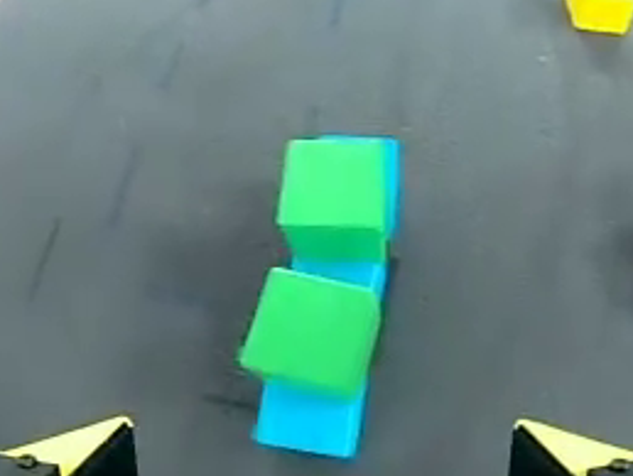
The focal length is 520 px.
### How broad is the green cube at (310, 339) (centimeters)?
Close to 3.3 cm.

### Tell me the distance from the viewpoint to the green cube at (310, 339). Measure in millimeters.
Approximately 137 mm.

